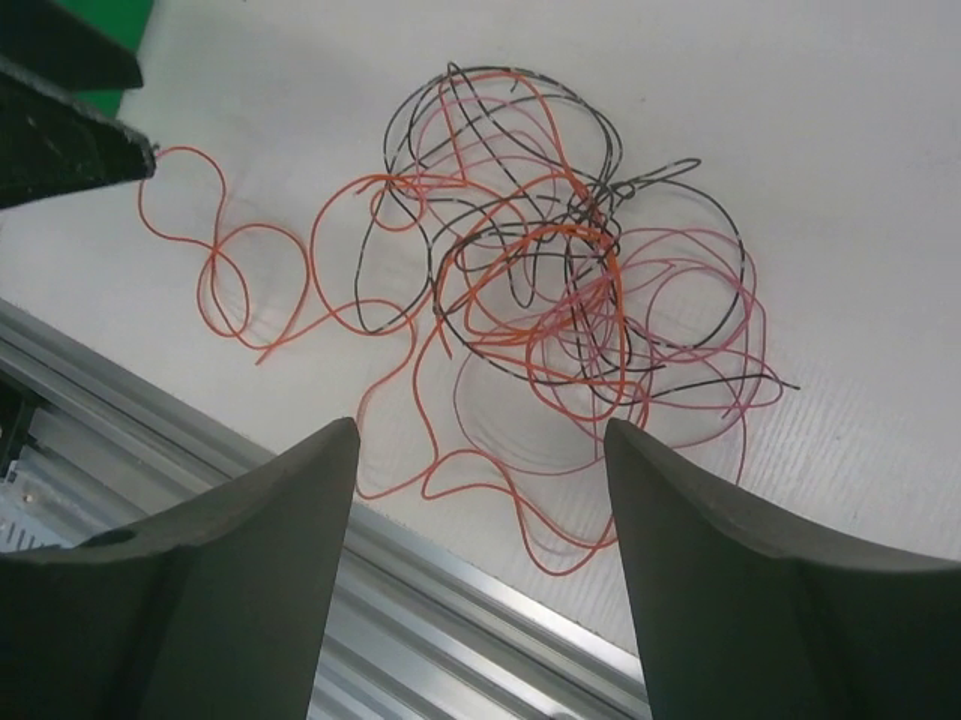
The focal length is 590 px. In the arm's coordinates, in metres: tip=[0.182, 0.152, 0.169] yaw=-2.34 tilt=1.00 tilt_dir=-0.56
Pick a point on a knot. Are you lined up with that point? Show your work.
Knot: at (614, 269)
Going straight down, the gripper lands at: (577, 427)
Offset right in the picture ≈ 0.022 m
Offset up in the picture ≈ 0.080 m
Picture right, in the arm's axes = (cos(yaw), sin(yaw)) = (cos(-2.34), sin(-2.34)) = (-0.696, -0.718)
Picture up, in the arm's axes = (-sin(yaw), cos(yaw)) = (0.718, -0.696)
Move = offset right × picture right + offset up × picture up = 0.022 × (-0.696, -0.718) + 0.080 × (0.718, -0.696) = (0.042, -0.071) m
New position = tip + move = (0.182, 0.152) + (0.042, -0.071) = (0.224, 0.081) m
Length of the move = √(0.042² + (-0.071)²) = 0.082 m
Lined up (within 0.02 m)? 0.082 ≥ 0.02, so no
